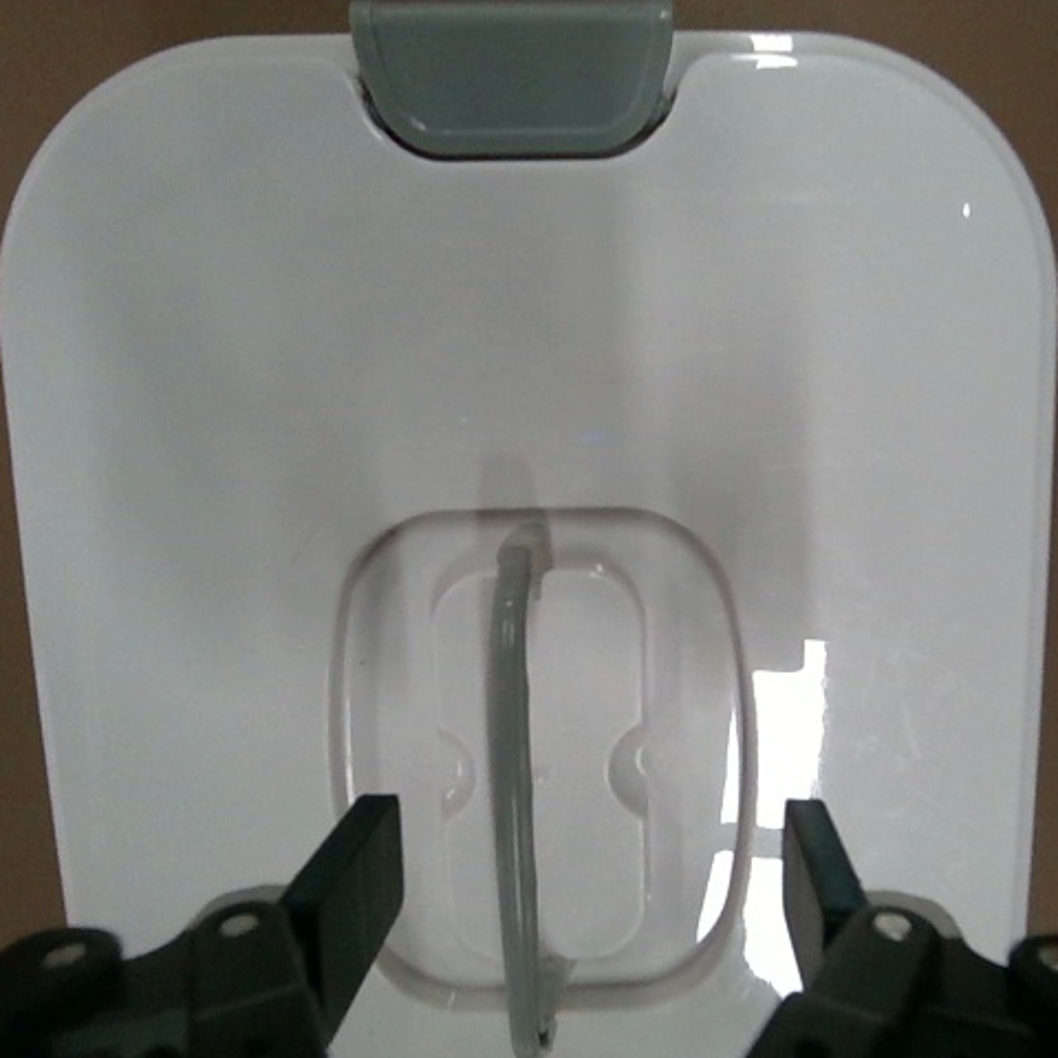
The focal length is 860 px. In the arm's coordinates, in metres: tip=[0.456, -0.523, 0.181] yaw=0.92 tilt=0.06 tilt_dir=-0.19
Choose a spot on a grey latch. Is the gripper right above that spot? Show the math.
Grey latch: at (468, 78)
Going straight down, the gripper lands at: (596, 776)
Gap right in the picture: about -0.021 m
Gap up in the picture: about 0.153 m
Picture right, in the arm's axes = (cos(yaw), sin(yaw)) = (cos(0.92), sin(0.92)) = (0.606, 0.796)
Picture up, in the arm's axes = (-sin(yaw), cos(yaw)) = (-0.796, 0.606)
Move = gap right * picture right + gap up * picture up = -0.021 * (0.606, 0.796) + 0.153 * (-0.796, 0.606) = (-0.135, 0.076) m
Target = tip + move = (0.456, -0.523) + (-0.135, 0.076) = (0.321, -0.447) m
Distance to move = sqrt((-0.135)^2 + 0.076^2) = 0.155 m
Lined up (within 0.02 m)? 0.155 >= 0.02, so no
